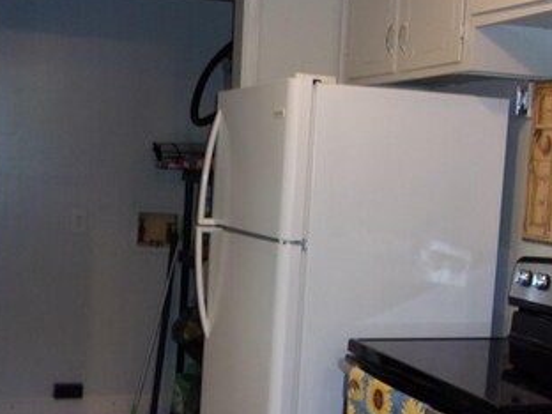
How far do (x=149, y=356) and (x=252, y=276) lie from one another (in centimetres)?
193

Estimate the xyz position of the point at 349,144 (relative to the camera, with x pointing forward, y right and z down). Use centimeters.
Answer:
(263, 21, -18)

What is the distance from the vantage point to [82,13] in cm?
443

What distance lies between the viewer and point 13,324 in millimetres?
4397

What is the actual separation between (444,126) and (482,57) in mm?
222

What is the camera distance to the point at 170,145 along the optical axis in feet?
14.8

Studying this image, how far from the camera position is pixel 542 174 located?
280cm

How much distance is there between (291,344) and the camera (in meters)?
2.61

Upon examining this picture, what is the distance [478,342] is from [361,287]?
38cm

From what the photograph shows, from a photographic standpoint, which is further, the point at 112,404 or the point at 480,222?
the point at 112,404

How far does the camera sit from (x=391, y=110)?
8.74 ft

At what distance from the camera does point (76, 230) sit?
448 cm

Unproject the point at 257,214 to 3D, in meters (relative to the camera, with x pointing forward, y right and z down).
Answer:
(2.80, -0.06, 0.03)

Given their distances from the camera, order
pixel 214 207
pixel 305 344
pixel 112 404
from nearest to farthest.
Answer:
pixel 305 344, pixel 214 207, pixel 112 404

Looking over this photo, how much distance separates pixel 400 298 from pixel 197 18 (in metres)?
2.42

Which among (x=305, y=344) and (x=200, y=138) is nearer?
(x=305, y=344)

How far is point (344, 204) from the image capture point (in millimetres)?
2635

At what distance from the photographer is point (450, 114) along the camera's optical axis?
2729 millimetres

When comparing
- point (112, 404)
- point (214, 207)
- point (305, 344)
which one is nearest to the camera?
point (305, 344)

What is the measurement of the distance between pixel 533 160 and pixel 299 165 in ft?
2.54

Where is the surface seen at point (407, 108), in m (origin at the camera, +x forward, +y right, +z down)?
(2.68, 0.38, -0.29)

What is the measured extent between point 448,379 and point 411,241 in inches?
26.6
